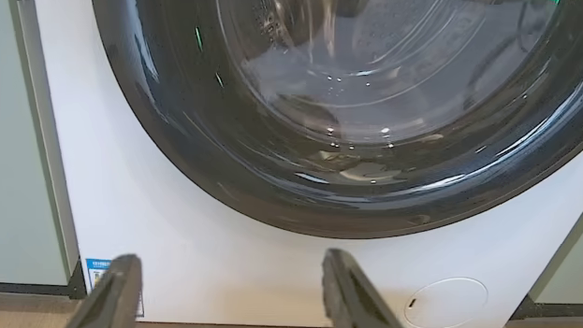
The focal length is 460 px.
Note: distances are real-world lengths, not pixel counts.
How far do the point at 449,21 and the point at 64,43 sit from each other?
0.34m

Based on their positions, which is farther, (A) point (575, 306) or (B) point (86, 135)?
(A) point (575, 306)

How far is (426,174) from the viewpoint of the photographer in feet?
1.56

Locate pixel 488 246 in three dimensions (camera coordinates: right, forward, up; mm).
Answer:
(238, 577, -101)

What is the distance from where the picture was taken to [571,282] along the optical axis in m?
0.66

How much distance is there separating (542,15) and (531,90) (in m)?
0.06

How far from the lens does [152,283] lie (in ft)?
1.85

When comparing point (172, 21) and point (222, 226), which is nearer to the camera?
point (172, 21)

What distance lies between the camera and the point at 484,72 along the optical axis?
0.46 m

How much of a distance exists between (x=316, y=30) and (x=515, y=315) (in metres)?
0.54

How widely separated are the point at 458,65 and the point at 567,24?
91 mm

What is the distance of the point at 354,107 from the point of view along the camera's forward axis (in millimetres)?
472

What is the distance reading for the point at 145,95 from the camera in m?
0.40

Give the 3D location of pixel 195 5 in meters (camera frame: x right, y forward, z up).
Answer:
(-0.081, 0.389, 0.132)

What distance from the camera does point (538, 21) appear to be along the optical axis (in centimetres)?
43.3

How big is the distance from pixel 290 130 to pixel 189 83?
109 millimetres

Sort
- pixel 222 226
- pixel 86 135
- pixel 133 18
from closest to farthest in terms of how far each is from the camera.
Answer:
1. pixel 133 18
2. pixel 86 135
3. pixel 222 226

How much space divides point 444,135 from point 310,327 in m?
0.36

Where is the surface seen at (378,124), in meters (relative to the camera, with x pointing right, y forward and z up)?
(0.086, 0.478, 0.038)

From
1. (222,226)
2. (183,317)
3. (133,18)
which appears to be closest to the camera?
(133,18)

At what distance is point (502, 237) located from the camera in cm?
57.3

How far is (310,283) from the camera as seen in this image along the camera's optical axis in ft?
1.92
